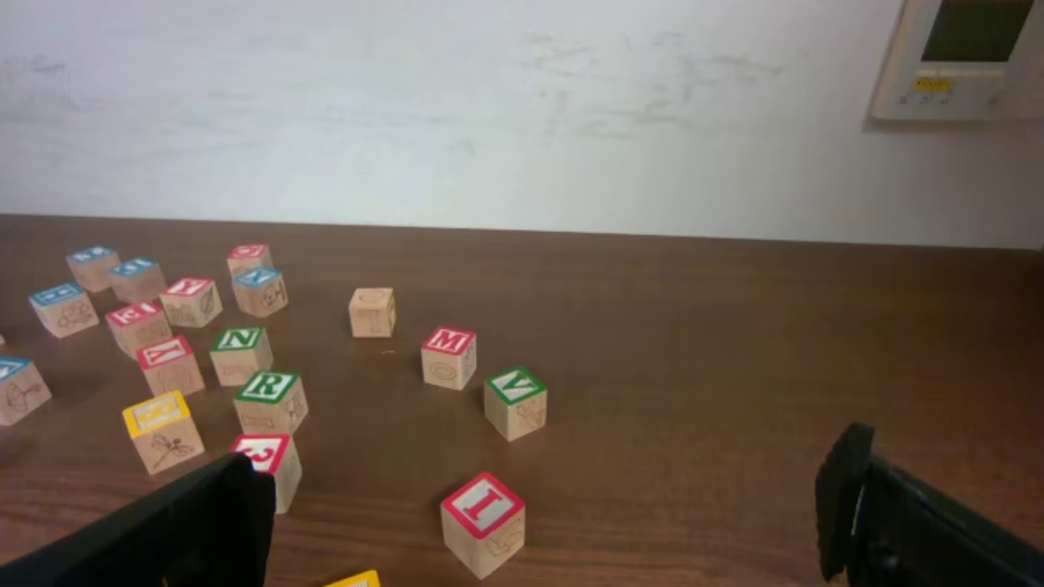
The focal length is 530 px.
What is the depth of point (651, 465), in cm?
32.0
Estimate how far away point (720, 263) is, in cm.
56.5
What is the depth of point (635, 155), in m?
0.583
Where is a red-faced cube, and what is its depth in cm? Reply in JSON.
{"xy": [168, 364], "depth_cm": 35.1}
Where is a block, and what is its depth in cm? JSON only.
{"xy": [483, 511], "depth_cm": 25.4}
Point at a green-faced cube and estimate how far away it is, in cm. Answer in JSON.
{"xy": [516, 392], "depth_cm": 33.1}
